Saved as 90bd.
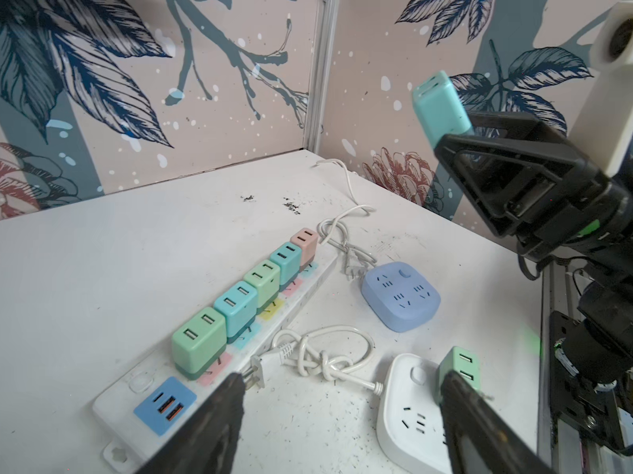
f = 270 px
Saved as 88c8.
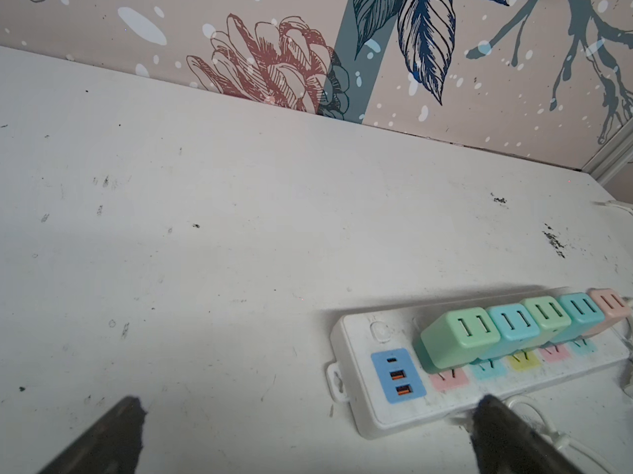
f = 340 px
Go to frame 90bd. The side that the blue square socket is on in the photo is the left.
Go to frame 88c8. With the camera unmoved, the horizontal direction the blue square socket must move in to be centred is left.
